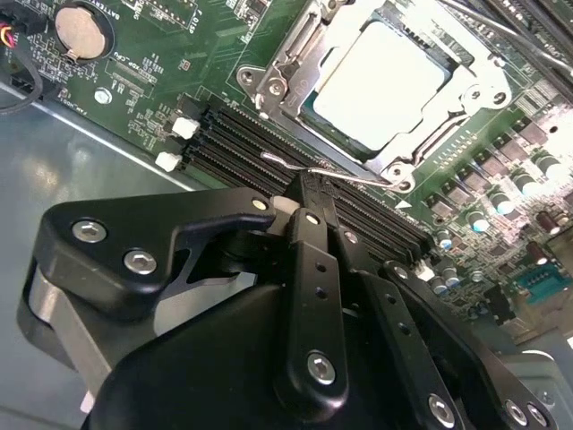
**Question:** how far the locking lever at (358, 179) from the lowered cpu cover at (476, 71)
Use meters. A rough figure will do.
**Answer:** 0.07m

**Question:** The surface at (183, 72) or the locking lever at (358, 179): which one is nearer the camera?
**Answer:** the surface at (183, 72)

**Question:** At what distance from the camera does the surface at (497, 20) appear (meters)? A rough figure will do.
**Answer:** 0.13m

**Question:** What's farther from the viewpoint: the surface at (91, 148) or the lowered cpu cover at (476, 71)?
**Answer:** the surface at (91, 148)

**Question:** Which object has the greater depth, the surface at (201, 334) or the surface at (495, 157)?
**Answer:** the surface at (495, 157)

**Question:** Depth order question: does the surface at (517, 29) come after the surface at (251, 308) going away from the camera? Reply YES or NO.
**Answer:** YES

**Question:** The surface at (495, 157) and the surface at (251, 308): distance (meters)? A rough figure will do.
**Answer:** 0.15m

